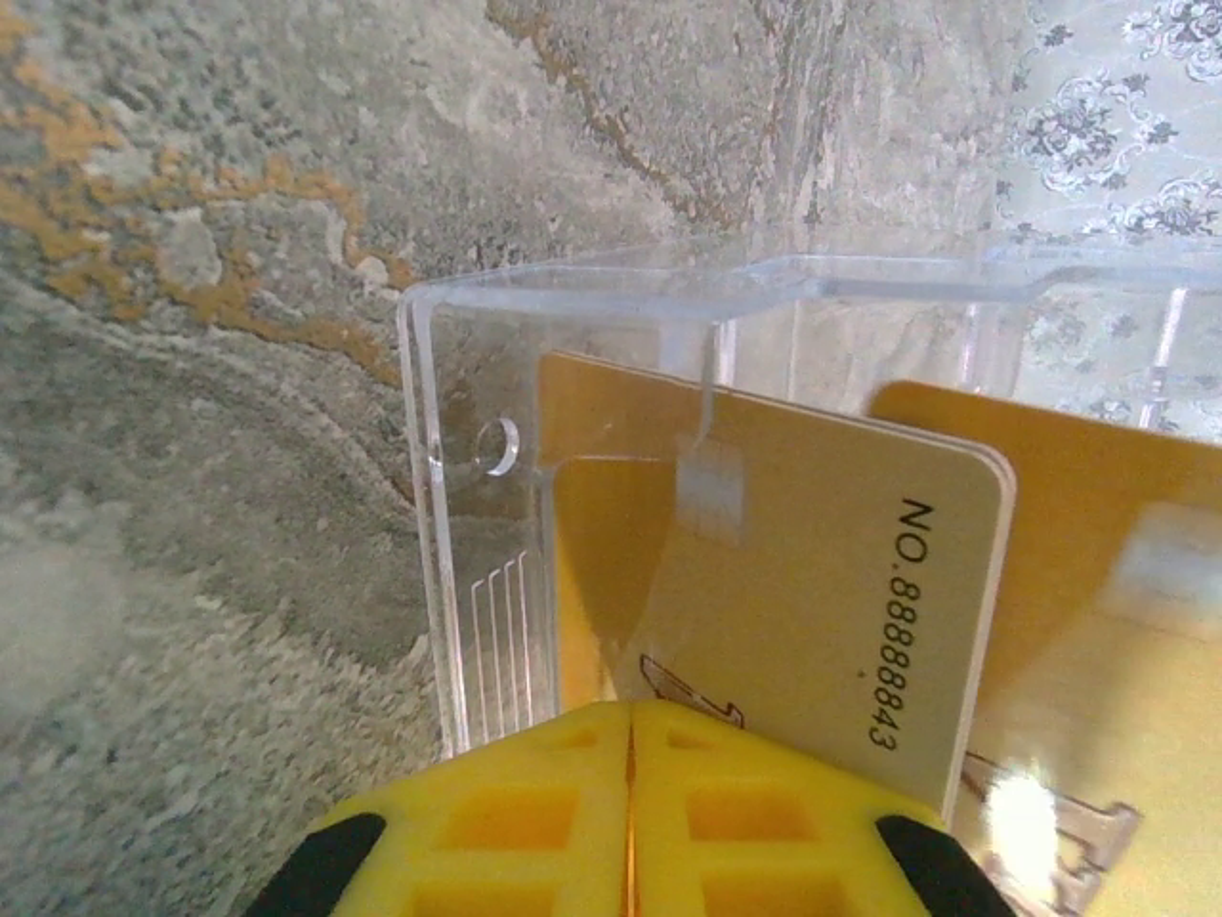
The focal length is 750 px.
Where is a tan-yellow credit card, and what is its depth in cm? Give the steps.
Position in the image: (783, 568)
Edges: (555, 541), (986, 632)
Size in pixels = sqrt((986 - 555)**2 + (632 - 541)**2) = 441 px
Physical size ~ 4.5 cm
Depth = focal length * physical size / size in pixels = 750 * 4.5 / 441 = 7.7 cm
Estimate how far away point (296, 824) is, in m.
0.07
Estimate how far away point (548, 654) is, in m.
0.10
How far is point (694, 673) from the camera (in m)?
0.08
